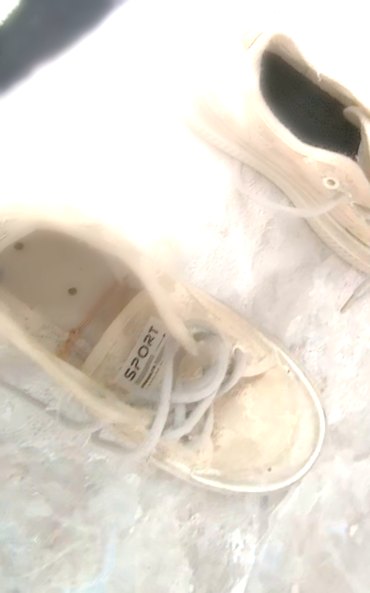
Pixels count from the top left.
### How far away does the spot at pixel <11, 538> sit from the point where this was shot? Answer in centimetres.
around 32.0 centimeters

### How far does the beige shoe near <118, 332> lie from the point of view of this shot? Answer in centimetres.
around 26.9 centimeters

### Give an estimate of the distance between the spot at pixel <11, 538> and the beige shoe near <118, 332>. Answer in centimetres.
around 13.8 centimeters

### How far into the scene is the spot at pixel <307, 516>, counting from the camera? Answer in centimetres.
around 37.3 centimeters

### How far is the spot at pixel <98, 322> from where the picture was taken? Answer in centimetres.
around 27.7 centimeters

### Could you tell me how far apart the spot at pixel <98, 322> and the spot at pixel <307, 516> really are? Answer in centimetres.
around 21.4 centimeters

